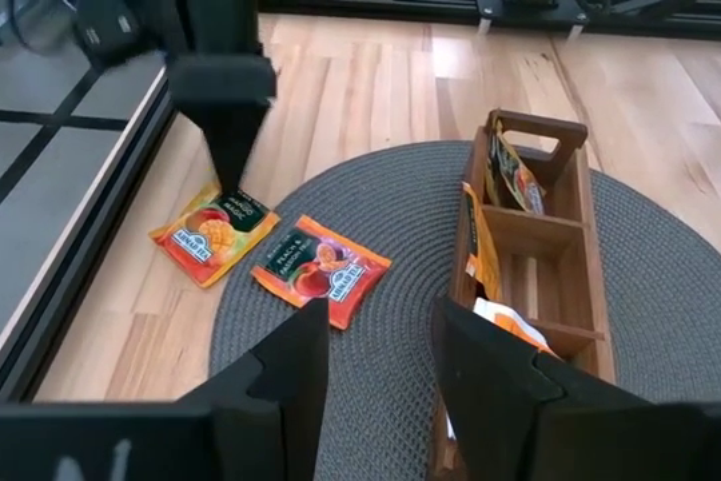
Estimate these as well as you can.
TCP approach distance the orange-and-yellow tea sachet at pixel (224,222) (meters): 0.21
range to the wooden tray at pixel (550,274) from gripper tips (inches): 9
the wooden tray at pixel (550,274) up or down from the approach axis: down
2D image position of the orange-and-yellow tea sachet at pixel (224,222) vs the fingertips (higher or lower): higher
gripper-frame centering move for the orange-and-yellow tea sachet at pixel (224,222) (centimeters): left: 10, down: 4
